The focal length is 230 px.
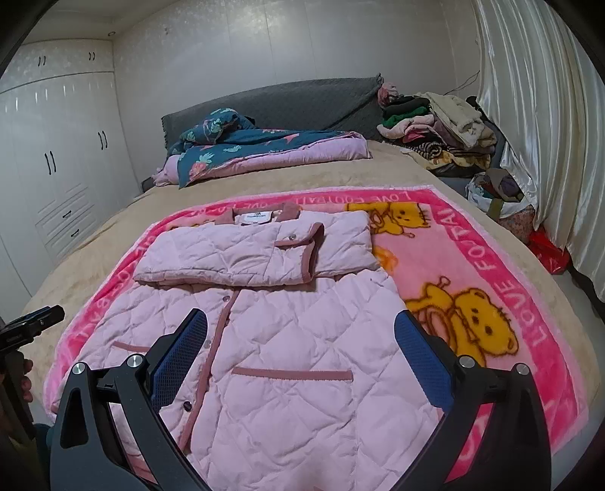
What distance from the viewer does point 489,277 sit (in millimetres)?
335

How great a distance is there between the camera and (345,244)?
42.0 centimetres

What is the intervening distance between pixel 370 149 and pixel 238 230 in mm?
1286

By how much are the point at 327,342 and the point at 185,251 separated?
33.5cm

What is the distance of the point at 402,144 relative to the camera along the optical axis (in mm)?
1509

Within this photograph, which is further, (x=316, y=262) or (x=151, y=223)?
(x=151, y=223)

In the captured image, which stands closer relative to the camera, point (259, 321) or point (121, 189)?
point (259, 321)

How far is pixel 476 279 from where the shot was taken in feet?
1.12

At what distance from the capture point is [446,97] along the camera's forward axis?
4.202ft

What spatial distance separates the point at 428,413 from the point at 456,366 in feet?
0.62

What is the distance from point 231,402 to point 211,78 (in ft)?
8.47

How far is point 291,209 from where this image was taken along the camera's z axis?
61.0 cm

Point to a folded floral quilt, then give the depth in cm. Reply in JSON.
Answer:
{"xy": [265, 151], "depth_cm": 131.6}

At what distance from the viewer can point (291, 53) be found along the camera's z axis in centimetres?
164.9

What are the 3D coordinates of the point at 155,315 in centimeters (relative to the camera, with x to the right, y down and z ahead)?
(-25.7, 12.2, 34.0)

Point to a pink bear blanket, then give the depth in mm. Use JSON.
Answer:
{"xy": [488, 264], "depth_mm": 364}

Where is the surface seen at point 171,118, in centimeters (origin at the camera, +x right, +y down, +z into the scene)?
(-133.6, -132.7, 184.4)

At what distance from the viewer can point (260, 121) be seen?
183.4 cm

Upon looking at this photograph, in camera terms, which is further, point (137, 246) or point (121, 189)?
point (121, 189)
